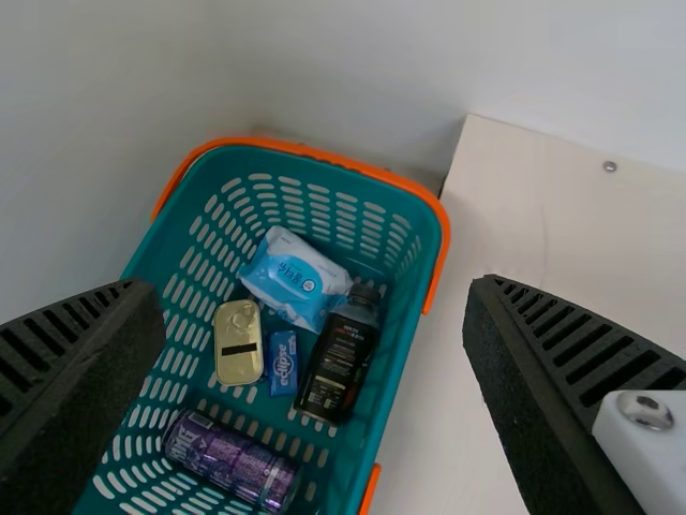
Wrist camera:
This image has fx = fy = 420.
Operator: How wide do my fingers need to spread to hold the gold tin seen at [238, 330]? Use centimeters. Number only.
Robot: 5.8
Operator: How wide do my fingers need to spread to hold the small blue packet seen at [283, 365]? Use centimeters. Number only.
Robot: 3.3
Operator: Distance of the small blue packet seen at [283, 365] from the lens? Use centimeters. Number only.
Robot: 51.2
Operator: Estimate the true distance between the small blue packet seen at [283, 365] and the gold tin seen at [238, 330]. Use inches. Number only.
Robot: 2.7
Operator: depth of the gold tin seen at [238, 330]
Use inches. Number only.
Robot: 19.9
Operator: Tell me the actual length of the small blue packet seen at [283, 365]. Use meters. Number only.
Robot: 0.077
